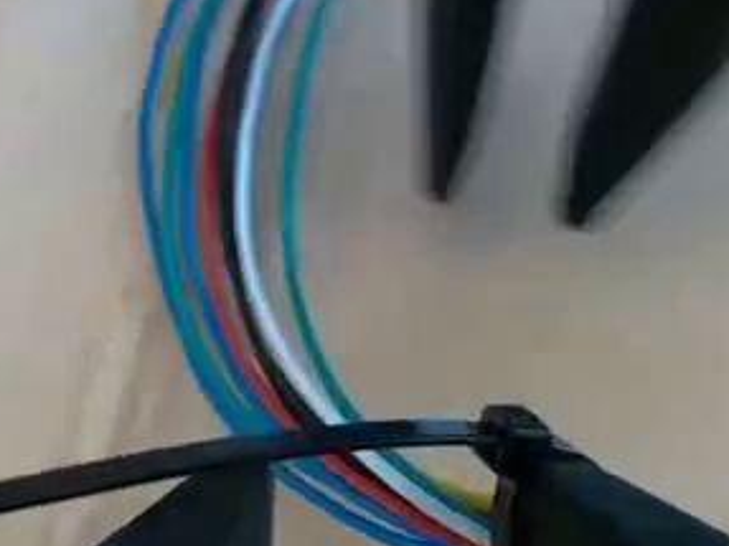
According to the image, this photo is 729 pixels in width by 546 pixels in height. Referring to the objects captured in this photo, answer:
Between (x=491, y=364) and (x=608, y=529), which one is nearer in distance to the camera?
(x=608, y=529)

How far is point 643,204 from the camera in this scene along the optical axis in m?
0.18

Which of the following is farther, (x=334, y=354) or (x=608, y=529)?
(x=334, y=354)

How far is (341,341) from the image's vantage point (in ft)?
0.53

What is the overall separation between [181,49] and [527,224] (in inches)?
3.23

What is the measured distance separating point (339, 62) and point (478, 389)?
0.08m

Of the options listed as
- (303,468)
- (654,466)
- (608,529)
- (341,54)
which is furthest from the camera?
(341,54)

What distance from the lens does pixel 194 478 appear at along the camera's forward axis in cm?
8.5

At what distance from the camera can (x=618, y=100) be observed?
5.64 inches

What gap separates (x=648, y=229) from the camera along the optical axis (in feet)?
0.57

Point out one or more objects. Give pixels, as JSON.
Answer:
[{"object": "black ziptie", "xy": [107, 478]}, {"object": "cables", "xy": [262, 247]}]

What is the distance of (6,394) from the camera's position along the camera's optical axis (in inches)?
5.94

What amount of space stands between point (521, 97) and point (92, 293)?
0.10 metres

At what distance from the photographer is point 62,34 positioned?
0.18 metres

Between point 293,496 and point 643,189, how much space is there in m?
0.10

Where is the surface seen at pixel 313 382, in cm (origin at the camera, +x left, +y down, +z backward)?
(1.0, 2.0, -14.8)

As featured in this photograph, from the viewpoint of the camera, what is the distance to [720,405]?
16.3 cm

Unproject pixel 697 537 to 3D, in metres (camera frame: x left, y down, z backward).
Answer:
(-0.030, 0.024, -0.075)
